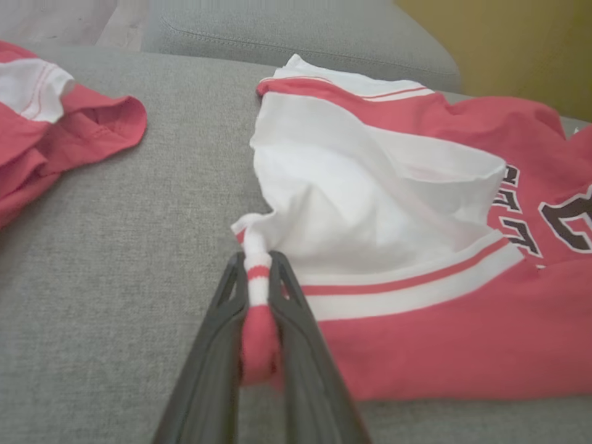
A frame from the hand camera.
> I want to know how far the spot at <173, 330> is from the bunched red-and-white striped cuff at <258, 278>. Give it in cm.
4.8cm.
> What depth does the camera see the bunched red-and-white striped cuff at <258, 278> at? Give it in cm.
8.6cm.
> For this photo, is the spot at <251, 253> or the spot at <129, 248> closer to the camera?
The spot at <251, 253>.
> The spot at <173, 330> — depth? Give it in cm.
10.8cm.
